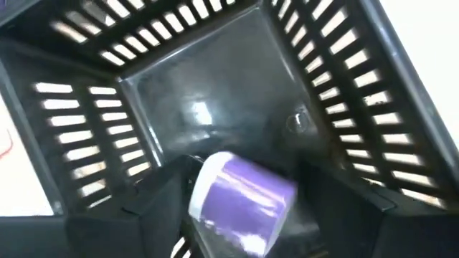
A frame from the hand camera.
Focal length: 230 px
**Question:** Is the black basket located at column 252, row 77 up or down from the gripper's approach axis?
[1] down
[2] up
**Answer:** 2

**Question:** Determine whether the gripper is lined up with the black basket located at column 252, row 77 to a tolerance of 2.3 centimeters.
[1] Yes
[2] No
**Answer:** 2

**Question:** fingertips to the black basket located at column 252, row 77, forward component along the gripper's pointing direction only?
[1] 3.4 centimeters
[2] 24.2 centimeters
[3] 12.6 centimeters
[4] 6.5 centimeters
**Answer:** 1

